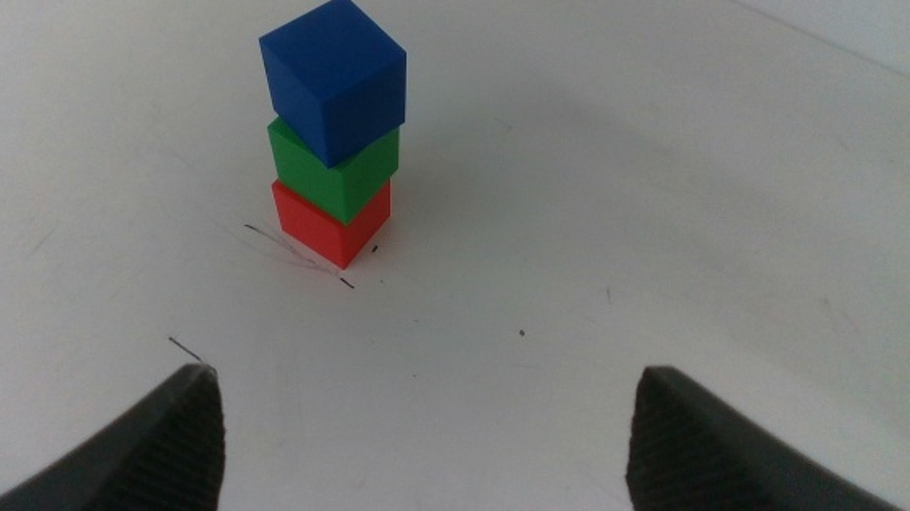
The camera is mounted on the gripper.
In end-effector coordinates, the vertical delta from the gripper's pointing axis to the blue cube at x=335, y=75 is 2.1cm up.
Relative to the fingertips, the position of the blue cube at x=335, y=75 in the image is higher.
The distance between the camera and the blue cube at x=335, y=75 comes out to 32.8cm.
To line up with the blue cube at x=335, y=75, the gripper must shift left.
